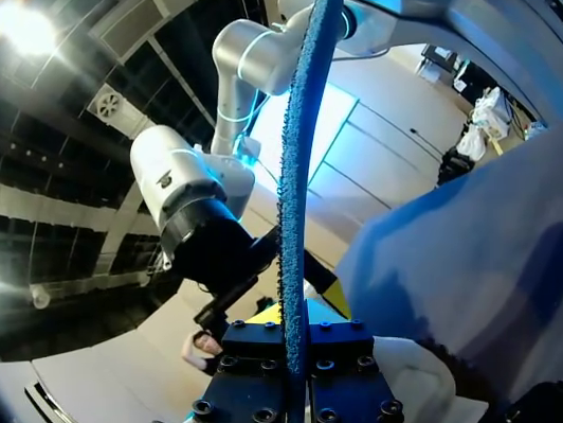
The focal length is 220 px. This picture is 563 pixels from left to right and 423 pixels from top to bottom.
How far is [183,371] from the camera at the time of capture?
171.4 centimetres

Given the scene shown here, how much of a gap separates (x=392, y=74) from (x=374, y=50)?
2249 millimetres

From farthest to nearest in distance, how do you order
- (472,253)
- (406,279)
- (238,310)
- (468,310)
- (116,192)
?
(116,192), (238,310), (406,279), (472,253), (468,310)

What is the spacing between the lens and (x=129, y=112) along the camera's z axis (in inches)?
139.06

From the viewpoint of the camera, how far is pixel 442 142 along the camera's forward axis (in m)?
1.936

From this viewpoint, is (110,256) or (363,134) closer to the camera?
(363,134)

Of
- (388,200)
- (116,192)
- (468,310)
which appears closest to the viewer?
(468,310)

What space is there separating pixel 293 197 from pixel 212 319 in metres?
0.183

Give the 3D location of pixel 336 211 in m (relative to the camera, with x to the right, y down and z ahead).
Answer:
(0.538, 0.000, 2.171)

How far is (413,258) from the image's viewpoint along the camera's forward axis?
352 mm

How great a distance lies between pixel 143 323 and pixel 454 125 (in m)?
4.260

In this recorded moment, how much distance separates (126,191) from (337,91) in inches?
195.74

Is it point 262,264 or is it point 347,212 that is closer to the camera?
point 262,264

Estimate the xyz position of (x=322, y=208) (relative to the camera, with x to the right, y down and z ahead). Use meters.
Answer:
(0.403, -0.032, 2.194)

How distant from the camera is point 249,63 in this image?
13.78 inches

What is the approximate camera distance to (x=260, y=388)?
0.050 m

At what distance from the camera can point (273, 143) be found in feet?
5.882

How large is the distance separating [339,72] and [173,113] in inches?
150.90

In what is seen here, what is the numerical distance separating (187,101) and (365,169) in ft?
14.334

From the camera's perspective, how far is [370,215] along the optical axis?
82.70 inches

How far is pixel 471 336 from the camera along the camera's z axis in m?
0.125

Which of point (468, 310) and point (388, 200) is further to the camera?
point (388, 200)

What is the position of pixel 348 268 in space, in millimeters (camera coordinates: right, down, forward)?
(233, 200, 739)
